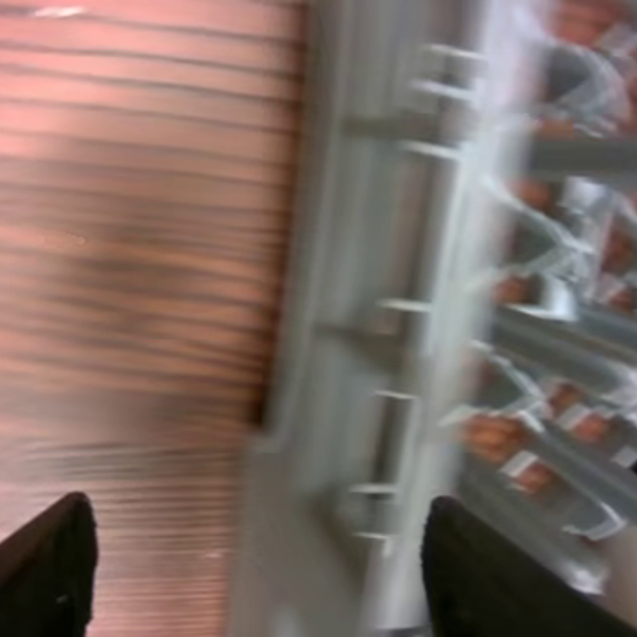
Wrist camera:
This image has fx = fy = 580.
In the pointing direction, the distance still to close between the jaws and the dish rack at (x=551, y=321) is 12 centimetres.
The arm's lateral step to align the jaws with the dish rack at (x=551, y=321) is 11 centimetres to the right.
